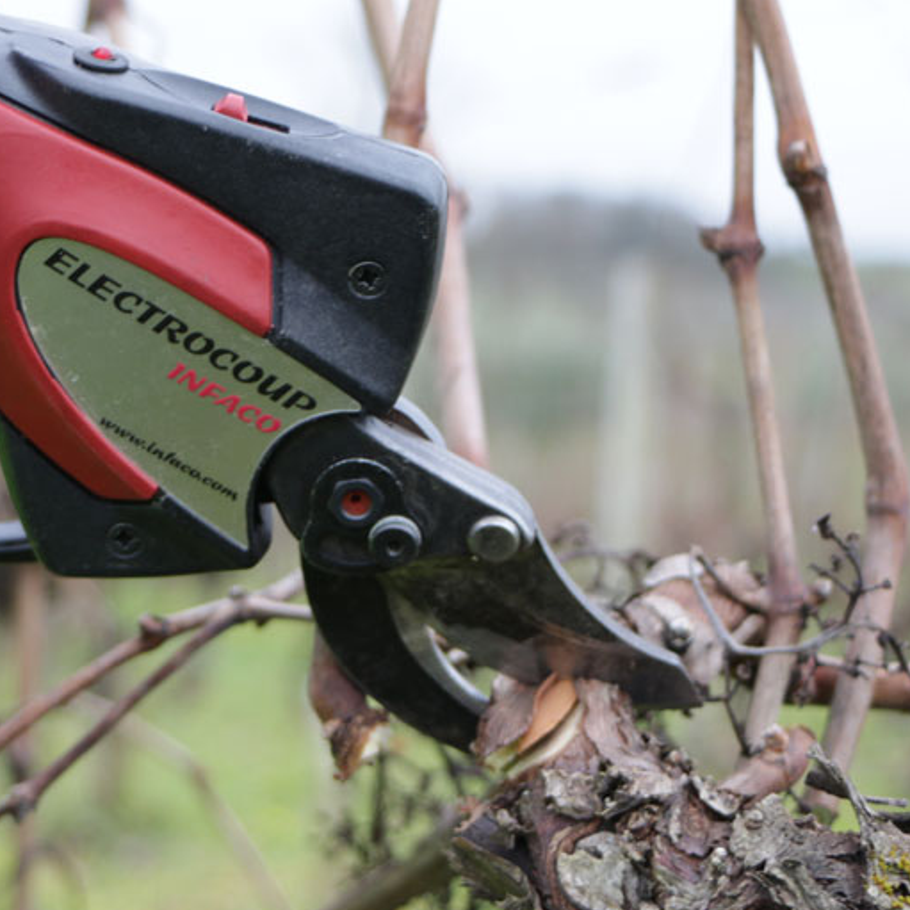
Let's figure out how wide the curved cutting blade @ (392,658) is. Tell me briefly. Answer: I'd put it at 1.3 cm.
